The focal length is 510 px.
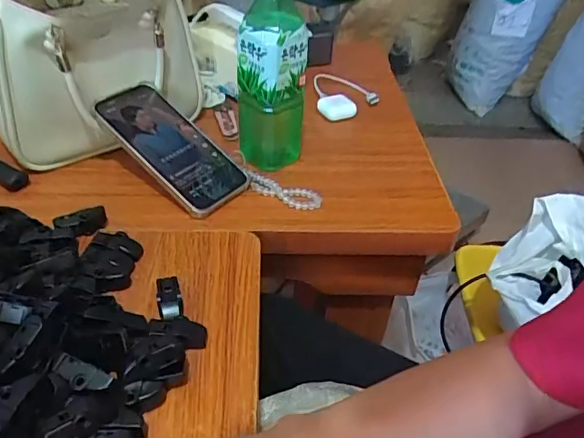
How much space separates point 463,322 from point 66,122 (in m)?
0.795

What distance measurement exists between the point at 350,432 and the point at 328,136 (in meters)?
0.419

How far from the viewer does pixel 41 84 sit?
48.8 cm

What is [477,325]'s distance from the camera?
0.782 meters

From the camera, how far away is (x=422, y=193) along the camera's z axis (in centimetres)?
54.9

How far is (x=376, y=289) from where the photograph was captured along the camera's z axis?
22.75 inches

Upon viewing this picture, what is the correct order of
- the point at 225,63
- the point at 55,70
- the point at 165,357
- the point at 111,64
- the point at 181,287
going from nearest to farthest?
the point at 165,357
the point at 181,287
the point at 55,70
the point at 111,64
the point at 225,63

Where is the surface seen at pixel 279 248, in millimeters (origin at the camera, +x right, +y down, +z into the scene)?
(-13, 30, 505)

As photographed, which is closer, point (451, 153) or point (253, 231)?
point (253, 231)

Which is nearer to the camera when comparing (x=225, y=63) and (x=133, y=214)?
(x=133, y=214)

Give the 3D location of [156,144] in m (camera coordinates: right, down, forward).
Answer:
(-0.138, -0.075, 0.515)

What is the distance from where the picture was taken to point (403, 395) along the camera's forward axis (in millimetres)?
314

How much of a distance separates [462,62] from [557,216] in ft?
4.112

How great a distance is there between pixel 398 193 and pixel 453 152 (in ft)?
3.901

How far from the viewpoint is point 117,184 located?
533 mm

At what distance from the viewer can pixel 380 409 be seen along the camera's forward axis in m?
0.298

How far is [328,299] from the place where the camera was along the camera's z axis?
600mm

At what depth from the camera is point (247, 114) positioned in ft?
1.778

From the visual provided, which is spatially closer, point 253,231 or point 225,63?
point 253,231

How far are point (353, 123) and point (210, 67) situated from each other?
0.698 ft

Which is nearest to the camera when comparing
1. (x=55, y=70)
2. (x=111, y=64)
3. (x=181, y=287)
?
(x=181, y=287)

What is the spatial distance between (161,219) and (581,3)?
5.889ft

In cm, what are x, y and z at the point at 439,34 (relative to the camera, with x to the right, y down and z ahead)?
(61.9, -77.2, 219.3)
